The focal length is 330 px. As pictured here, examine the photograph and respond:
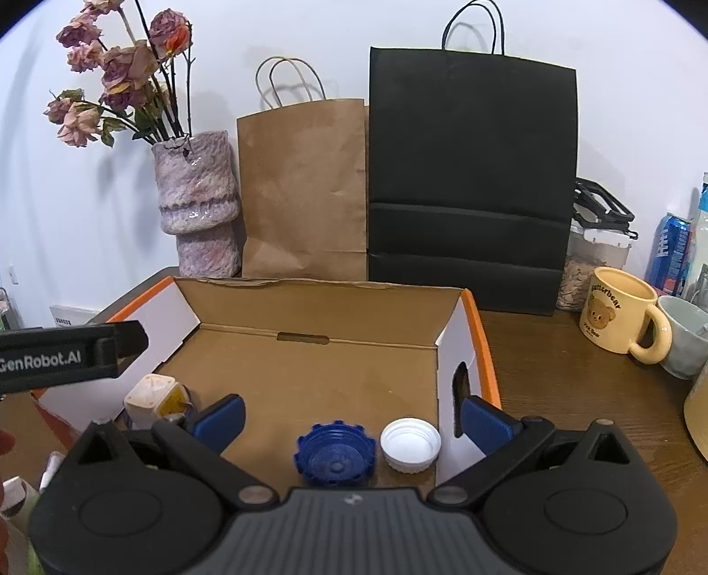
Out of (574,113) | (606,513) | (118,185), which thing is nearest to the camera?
(606,513)

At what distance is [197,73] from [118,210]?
366 mm

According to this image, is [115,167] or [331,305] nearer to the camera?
[331,305]

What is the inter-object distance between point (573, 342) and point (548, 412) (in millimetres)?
137

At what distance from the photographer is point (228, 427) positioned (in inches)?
4.15

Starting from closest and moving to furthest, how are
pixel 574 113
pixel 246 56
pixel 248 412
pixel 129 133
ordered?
pixel 248 412, pixel 574 113, pixel 246 56, pixel 129 133

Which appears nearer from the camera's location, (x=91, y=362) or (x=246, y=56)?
(x=91, y=362)

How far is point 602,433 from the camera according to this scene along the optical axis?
0.066 meters

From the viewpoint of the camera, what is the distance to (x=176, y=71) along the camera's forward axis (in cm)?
44.0

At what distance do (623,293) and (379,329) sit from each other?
28.2 cm

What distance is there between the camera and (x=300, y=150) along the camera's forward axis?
0.429 meters

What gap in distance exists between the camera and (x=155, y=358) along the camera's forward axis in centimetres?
29.4

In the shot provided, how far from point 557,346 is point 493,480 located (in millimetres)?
338

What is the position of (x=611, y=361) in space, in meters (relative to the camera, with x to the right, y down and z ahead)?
(0.295, 0.077, 0.288)

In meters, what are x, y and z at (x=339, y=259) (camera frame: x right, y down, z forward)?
(-0.021, -0.039, 0.459)

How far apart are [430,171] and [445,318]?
17.2cm

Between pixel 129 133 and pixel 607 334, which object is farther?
pixel 129 133

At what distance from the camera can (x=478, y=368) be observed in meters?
0.203

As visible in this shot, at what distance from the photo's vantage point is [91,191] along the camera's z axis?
1.985 feet

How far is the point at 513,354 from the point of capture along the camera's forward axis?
1.042 ft

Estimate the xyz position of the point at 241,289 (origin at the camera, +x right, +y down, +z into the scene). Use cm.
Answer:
(-12.1, 0.1, 34.4)

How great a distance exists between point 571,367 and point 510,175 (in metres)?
0.223

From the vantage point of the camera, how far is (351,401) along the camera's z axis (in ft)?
0.868
